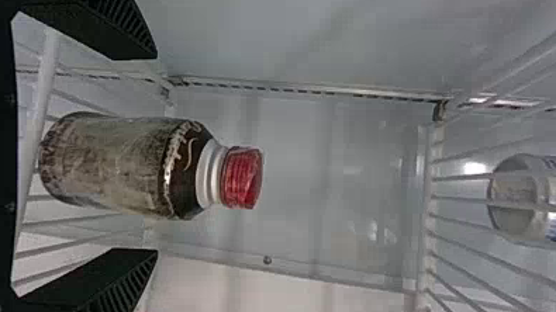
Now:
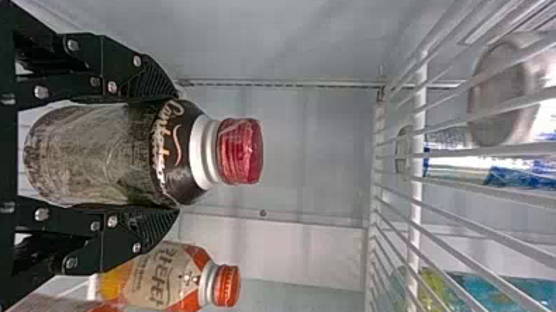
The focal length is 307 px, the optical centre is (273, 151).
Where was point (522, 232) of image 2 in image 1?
out of view
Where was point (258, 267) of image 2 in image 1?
out of view
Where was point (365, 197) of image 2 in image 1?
[405, 247]
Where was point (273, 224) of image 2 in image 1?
[282, 278]
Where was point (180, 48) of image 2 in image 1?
[170, 18]
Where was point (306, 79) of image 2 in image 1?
[339, 84]
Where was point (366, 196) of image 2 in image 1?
[408, 246]
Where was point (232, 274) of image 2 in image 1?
out of view
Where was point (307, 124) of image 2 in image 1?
[333, 145]
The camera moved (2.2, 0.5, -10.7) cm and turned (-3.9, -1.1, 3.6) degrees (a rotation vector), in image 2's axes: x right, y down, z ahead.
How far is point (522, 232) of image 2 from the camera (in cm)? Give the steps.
Same point in image 1: out of view, so can't triangulate
Depth ≈ 39.1 cm
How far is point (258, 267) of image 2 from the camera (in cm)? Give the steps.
Same point in image 1: out of view, so can't triangulate
Depth ≈ 42.6 cm
